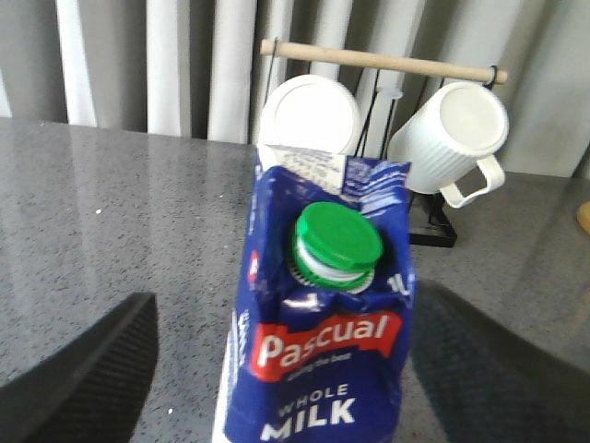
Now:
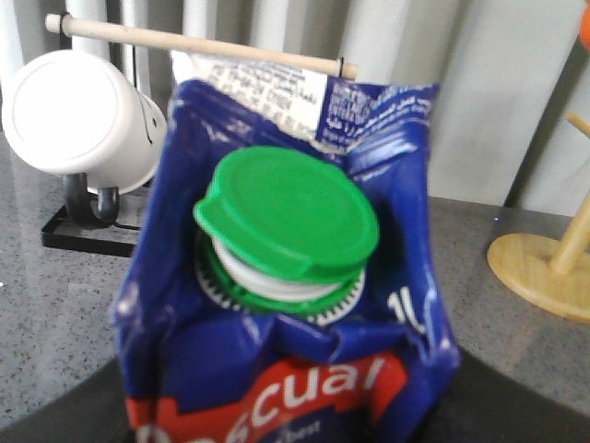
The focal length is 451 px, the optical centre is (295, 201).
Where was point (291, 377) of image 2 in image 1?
moved
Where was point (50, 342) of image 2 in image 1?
hidden
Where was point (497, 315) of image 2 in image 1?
out of view
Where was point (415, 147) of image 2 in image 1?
moved
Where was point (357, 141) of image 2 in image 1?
moved
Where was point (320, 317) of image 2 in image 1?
moved
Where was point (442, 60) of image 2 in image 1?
[529, 56]
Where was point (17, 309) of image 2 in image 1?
hidden
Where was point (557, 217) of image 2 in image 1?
out of view
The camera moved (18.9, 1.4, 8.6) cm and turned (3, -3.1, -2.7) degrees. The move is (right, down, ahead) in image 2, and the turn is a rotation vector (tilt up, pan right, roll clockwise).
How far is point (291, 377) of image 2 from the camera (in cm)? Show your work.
Match in image 1: it moved, so can't triangulate
Depth ≈ 7.1 cm
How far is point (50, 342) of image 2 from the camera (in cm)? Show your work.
Match in image 1: hidden, so can't triangulate
Depth ≈ 29.9 cm
